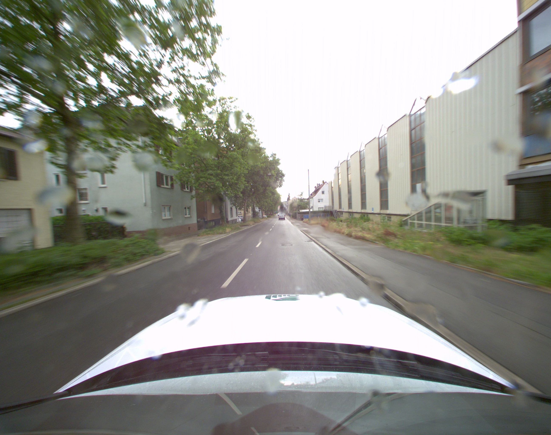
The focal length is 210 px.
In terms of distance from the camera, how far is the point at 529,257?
5435 millimetres

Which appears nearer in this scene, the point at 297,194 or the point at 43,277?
the point at 43,277

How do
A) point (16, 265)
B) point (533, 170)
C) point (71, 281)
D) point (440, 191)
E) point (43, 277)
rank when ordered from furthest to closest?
1. point (440, 191)
2. point (533, 170)
3. point (71, 281)
4. point (43, 277)
5. point (16, 265)

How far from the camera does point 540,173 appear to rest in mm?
8671

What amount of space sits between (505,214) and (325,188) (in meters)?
60.1

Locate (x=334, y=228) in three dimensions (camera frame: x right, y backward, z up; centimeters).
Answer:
(454, -1703, -101)

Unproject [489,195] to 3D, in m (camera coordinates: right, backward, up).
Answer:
(11.70, -11.46, 1.11)

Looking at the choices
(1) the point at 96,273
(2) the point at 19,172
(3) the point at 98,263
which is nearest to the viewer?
(1) the point at 96,273

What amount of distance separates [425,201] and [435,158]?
11.2 feet

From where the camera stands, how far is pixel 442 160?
14.7 metres

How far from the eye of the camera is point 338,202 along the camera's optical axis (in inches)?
1644

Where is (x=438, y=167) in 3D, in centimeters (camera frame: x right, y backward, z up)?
(1163, -1511, 353)

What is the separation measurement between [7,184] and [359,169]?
106ft

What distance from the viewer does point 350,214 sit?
3585 centimetres

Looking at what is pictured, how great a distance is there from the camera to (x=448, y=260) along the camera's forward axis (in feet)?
18.8

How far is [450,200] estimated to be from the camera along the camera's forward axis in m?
10.6

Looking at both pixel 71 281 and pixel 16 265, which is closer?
pixel 16 265

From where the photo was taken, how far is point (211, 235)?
1876 cm

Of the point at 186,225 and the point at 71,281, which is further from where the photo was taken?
the point at 186,225

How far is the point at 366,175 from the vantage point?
28.0 m

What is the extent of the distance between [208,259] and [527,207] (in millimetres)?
14056

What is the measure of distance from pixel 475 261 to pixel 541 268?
104cm

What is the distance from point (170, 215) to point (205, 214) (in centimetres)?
1008
